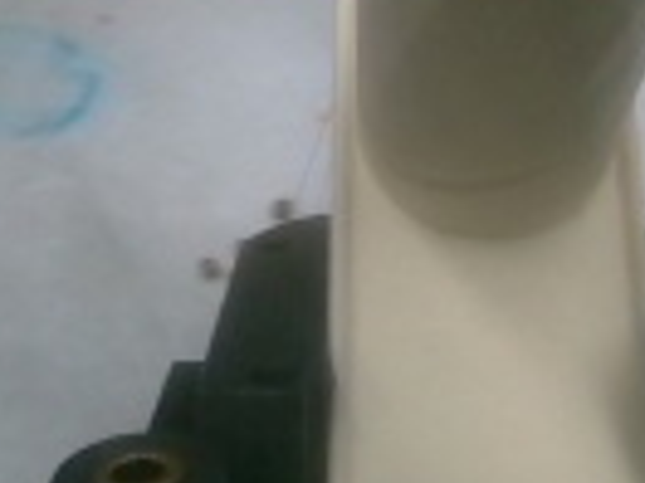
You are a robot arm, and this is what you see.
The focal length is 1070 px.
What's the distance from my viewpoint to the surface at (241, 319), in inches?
The depth is 3.6 in.
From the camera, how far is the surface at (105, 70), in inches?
Maybe 11.6 in.
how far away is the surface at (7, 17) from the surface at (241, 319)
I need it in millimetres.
Around 243 mm, point to point.
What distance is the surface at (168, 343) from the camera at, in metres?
Its depth is about 0.239 m.
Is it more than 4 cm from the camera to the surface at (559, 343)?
yes
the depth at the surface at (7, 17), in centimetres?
About 30.8 cm from the camera.
